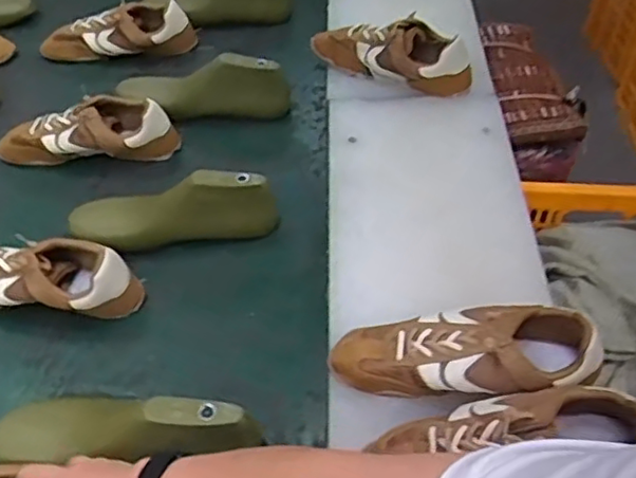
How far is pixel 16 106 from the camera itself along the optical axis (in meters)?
1.080

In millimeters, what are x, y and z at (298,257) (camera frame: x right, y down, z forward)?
(-25, 24, 863)

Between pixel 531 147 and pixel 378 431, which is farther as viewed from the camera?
pixel 531 147

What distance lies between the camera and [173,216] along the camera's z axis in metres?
0.824

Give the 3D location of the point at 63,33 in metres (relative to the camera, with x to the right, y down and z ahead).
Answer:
(-0.427, -0.345, 1.132)

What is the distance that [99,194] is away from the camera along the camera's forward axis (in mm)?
900

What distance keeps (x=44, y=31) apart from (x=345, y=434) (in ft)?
3.075

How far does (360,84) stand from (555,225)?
371 mm

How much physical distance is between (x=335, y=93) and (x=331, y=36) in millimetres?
84

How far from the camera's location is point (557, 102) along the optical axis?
123.3 cm

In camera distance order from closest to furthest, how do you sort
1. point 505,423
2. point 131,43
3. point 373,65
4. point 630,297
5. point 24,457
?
1. point 505,423
2. point 24,457
3. point 630,297
4. point 373,65
5. point 131,43

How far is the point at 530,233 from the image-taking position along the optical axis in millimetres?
981

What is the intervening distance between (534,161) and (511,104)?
0.112 m

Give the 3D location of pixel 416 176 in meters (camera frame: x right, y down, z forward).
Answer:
(0.133, -0.085, 0.908)

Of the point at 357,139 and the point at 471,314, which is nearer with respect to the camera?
the point at 471,314

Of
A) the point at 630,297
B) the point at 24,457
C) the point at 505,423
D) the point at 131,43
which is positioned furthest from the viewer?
the point at 131,43

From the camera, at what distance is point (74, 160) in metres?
0.950

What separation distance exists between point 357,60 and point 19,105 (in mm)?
543

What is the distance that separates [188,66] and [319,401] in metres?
0.663

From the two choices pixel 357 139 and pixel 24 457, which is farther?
pixel 357 139

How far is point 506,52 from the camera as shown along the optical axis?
136.3cm

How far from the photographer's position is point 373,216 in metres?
0.859

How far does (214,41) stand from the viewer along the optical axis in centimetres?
122.9
